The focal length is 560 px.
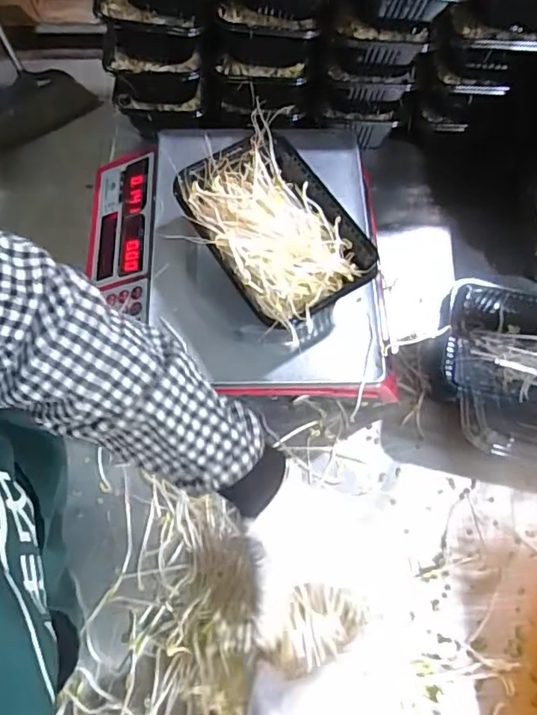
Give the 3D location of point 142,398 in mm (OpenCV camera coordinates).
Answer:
(-83, 25, 366)

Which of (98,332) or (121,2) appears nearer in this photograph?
(98,332)

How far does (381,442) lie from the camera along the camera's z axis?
0.600 meters

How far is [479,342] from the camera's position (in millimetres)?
610

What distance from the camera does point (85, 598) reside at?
536mm

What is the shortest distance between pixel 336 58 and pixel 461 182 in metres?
0.254

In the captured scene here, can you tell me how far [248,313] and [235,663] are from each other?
0.968 feet

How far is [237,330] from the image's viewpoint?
524mm

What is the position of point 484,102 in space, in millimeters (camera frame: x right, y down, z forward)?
(256, -306, 653)

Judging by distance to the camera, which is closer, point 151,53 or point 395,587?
point 395,587

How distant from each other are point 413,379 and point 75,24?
179.5 cm

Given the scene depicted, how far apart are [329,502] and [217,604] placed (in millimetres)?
147

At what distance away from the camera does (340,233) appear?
0.503 metres

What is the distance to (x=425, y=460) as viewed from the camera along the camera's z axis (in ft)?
1.952

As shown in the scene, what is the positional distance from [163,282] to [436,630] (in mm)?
413

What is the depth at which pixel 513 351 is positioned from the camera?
604 mm

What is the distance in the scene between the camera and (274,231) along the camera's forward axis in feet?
1.630

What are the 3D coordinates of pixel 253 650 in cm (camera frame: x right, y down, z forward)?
(-1.4, 23.8, 47.9)

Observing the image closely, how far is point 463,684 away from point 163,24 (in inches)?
27.83

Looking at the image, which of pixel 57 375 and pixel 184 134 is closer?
pixel 57 375

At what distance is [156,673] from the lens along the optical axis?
20.43 inches

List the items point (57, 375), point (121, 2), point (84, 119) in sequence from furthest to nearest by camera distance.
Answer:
1. point (84, 119)
2. point (121, 2)
3. point (57, 375)

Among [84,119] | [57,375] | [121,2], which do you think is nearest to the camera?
[57,375]
